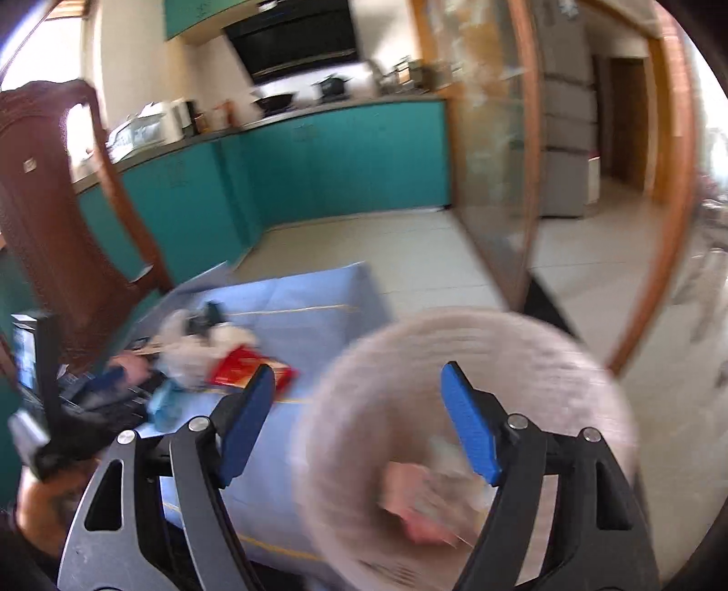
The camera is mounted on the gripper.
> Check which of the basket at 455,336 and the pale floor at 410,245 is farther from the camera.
pale floor
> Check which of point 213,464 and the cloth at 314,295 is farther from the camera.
cloth at 314,295
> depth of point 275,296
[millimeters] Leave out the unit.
448
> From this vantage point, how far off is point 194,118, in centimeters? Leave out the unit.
114.5
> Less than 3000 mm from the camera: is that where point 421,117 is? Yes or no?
Yes.
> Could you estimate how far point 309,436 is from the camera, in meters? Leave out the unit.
0.189
